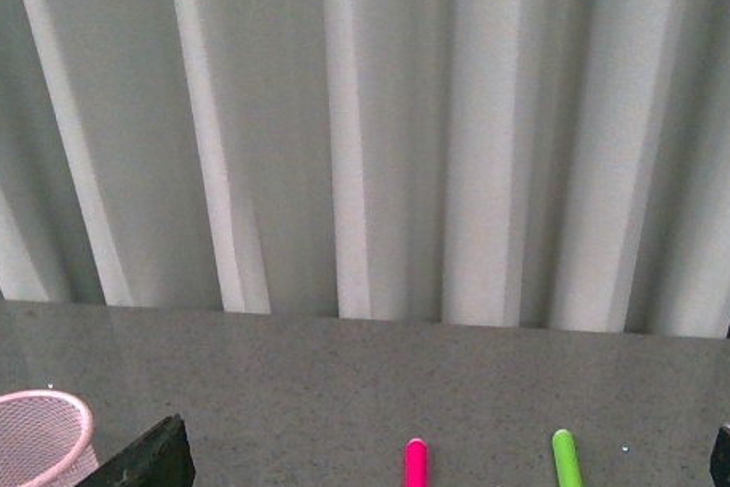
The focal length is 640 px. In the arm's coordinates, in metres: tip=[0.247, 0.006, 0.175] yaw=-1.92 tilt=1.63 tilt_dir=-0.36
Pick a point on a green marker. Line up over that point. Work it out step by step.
Green marker: pixel (567, 467)
Where the gripper would land: below the image
Error right in the image ≈ 0.111 m
Error up in the image ≈ 0.265 m
Image right, in the arm's axes = (cos(yaw), sin(yaw)) = (cos(-1.92), sin(-1.92)) = (-0.342, -0.940)
Image up, in the arm's axes = (-sin(yaw), cos(yaw)) = (0.940, -0.342)
Move = error right * image right + error up * image up = 0.111 * (-0.342, -0.940) + 0.265 * (0.940, -0.342) = (0.211, -0.195) m
New position = tip + move = (0.247, 0.006) + (0.211, -0.195) = (0.458, -0.189) m
Length of the move = sqrt(0.211^2 + (-0.195)^2) = 0.287 m
Already lined up (within 0.02 m)? 0.287 >= 0.02, so no
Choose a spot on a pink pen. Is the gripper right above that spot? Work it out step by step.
Pink pen: pixel (414, 486)
Where the gripper would land: below the image
Error right in the image ≈ 0.002 m
Error up in the image ≈ 0.248 m
Image right, in the arm's axes = (cos(yaw), sin(yaw)) = (cos(-1.92), sin(-1.92)) = (-0.342, -0.940)
Image up, in the arm's axes = (-sin(yaw), cos(yaw)) = (0.940, -0.342)
Move = error right * image right + error up * image up = 0.002 * (-0.342, -0.940) + 0.248 * (0.940, -0.342) = (0.232, -0.087) m
New position = tip + move = (0.247, 0.006) + (0.232, -0.087) = (0.479, -0.081) m
Length of the move = sqrt(0.232^2 + (-0.087)^2) = 0.248 m
Lined up (within 0.02 m)? 0.248 >= 0.02, so no
